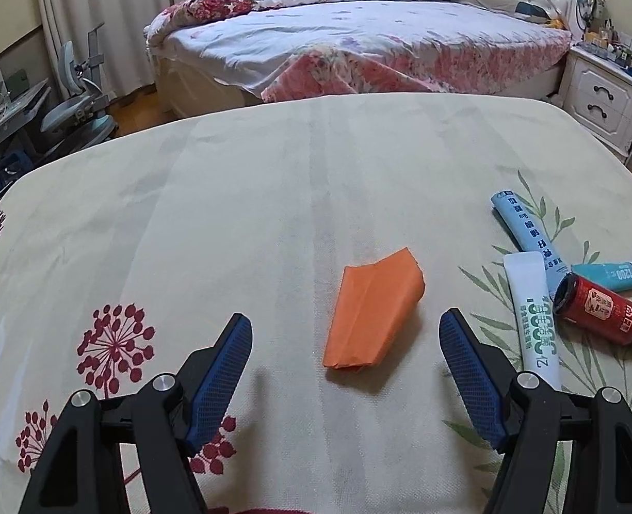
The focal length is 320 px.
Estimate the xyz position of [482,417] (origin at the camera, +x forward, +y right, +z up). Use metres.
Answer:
(0.069, 0.044, -0.045)

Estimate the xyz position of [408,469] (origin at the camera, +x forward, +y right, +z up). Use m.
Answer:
(0.097, 0.033, -0.082)

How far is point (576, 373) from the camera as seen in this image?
0.105m

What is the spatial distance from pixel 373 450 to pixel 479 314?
80mm

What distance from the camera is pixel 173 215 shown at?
0.648ft

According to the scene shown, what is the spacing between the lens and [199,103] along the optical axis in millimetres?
1076

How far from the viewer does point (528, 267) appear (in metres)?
0.140

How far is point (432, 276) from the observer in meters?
0.152

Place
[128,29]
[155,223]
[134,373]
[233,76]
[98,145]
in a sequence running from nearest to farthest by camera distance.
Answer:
[134,373]
[155,223]
[98,145]
[233,76]
[128,29]

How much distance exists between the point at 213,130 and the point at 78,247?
0.525 ft

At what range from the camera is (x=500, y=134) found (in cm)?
23.2

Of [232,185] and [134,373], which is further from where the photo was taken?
[232,185]

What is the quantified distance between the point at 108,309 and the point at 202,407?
0.123 meters

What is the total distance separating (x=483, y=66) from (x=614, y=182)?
71.0 centimetres

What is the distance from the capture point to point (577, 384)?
0.102 metres

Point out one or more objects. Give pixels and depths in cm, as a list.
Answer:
- orange folded paper [374, 310]: 12.6 cm
- floral tablecloth [238, 200]: 20.1 cm

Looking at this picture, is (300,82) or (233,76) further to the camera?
(233,76)

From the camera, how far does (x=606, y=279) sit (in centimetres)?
12.6
